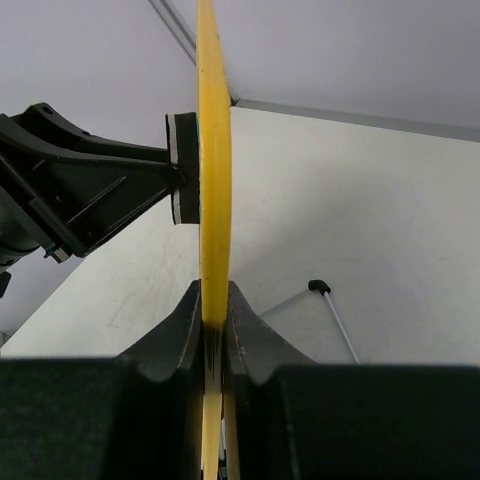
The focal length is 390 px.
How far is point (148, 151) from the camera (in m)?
0.267
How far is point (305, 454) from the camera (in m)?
0.028
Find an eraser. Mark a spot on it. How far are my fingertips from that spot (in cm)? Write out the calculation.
Where the fingertips would meet: at (213, 291), depth ≈ 14.9 cm
Eraser: at (184, 168), depth ≈ 24.5 cm
Ahead = object depth − fingertip depth = 24.5 − 14.9 = 9.6 cm
Right of the fingertips ≈ -1.9 cm
Down from the fingertips ≈ -6.6 cm
Total distance = √(ahead² + right² + down²) = √(9.6² + (-1.9)² + (-6.6)²) = 11.8 cm
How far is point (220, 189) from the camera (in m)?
0.081
